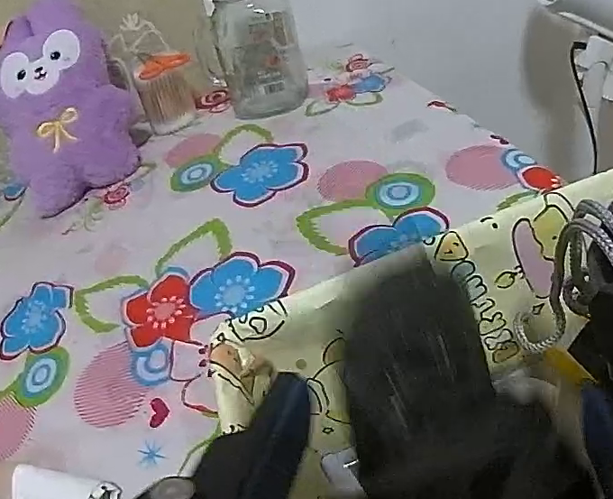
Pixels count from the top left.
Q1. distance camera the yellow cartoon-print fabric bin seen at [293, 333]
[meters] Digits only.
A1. 0.188

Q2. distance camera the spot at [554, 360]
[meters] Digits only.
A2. 0.213

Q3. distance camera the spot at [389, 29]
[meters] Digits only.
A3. 0.678

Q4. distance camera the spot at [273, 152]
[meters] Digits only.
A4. 0.479

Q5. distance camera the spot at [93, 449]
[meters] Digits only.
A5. 0.285

